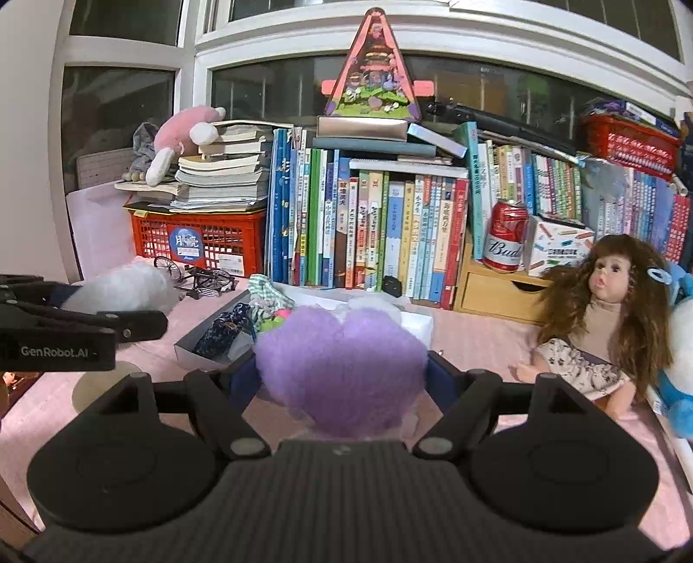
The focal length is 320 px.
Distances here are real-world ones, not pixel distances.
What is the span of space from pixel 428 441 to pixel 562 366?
0.420 m

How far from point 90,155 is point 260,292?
1.771ft

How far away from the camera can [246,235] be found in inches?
22.93

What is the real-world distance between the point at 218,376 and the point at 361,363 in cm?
5.3

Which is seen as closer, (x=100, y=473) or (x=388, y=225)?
(x=100, y=473)

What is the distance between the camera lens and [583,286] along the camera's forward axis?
36.3 cm

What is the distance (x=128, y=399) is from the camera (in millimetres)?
71

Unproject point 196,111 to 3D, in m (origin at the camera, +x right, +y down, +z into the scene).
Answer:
(-0.308, -0.347, 0.569)

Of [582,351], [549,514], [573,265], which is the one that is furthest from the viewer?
[573,265]

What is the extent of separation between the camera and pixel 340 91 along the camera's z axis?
55.1cm

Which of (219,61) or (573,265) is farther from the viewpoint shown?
(219,61)

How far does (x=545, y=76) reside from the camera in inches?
20.83

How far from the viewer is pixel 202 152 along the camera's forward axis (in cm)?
58.9

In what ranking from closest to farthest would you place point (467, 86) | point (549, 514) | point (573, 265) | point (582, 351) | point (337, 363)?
1. point (549, 514)
2. point (337, 363)
3. point (582, 351)
4. point (573, 265)
5. point (467, 86)

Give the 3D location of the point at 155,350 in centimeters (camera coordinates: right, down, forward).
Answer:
(-26.3, 10.6, 39.2)

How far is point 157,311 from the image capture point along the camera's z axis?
179mm

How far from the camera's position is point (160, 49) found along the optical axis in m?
0.591

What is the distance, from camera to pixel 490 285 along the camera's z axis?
0.512 metres

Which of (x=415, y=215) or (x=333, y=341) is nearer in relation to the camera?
(x=333, y=341)

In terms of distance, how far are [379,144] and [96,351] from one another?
50.3cm

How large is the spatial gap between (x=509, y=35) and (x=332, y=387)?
0.752 metres

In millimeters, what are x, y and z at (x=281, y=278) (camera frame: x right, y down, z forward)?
(-119, 6, 631)

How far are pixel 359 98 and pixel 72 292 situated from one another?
56.1 centimetres
